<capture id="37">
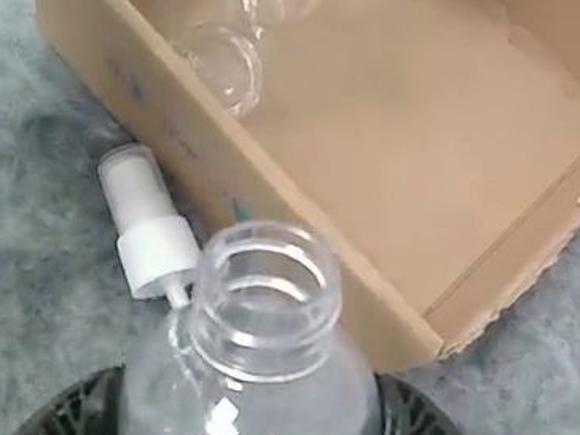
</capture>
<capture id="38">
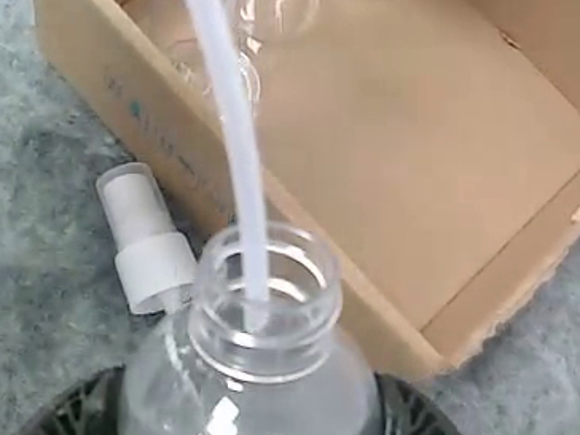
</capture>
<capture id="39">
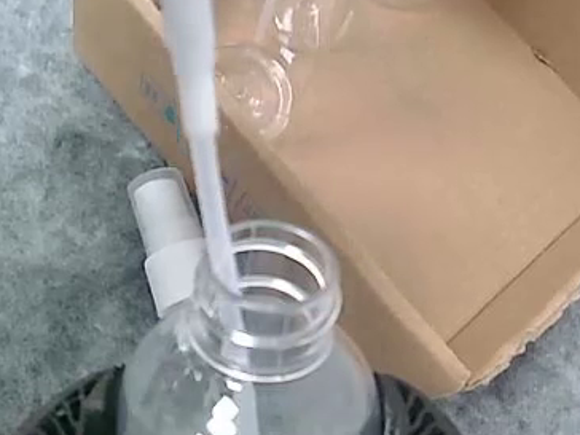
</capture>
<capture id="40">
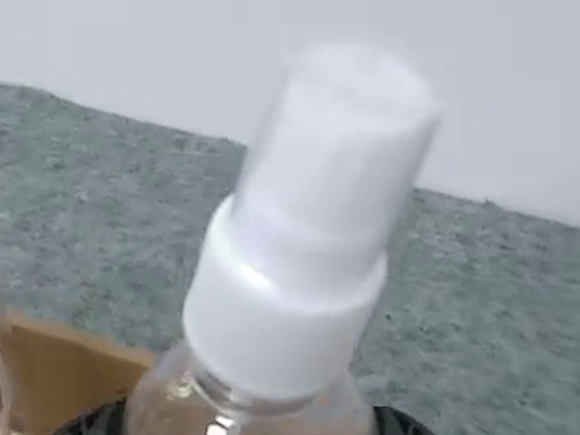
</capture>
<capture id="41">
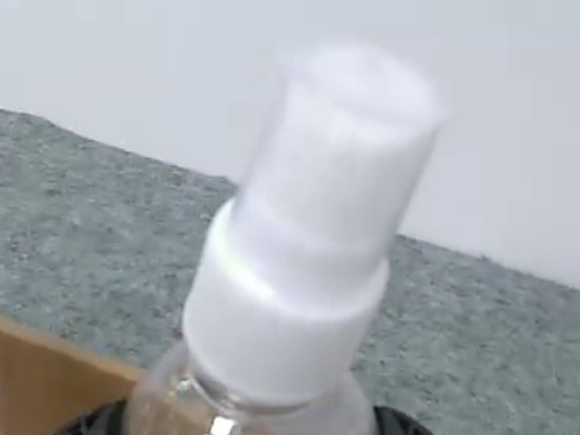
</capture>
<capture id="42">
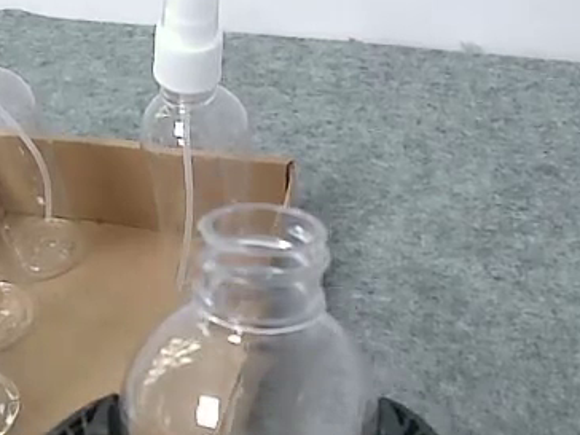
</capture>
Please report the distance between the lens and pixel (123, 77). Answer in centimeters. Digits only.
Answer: 48.5
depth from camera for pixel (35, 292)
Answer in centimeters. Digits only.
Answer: 32.3
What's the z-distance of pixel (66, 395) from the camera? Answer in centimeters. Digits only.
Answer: 28.8
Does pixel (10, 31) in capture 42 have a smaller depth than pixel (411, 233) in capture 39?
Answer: No
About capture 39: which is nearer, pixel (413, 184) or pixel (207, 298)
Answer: pixel (207, 298)
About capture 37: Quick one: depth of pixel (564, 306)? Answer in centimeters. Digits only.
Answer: 26.0
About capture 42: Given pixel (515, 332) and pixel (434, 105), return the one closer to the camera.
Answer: pixel (515, 332)
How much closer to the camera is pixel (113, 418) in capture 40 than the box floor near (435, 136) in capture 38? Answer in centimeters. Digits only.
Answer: 15.7
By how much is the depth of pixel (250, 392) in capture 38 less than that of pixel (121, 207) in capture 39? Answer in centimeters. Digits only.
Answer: 11.8
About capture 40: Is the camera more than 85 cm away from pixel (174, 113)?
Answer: No
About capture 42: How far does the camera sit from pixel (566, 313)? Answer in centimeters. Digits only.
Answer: 31.4
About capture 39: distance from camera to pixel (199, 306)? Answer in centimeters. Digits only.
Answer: 10.9
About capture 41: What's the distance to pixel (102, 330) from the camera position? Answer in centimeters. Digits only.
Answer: 26.2
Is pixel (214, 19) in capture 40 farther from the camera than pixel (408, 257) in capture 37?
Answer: Yes
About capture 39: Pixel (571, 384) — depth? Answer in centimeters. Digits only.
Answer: 25.2
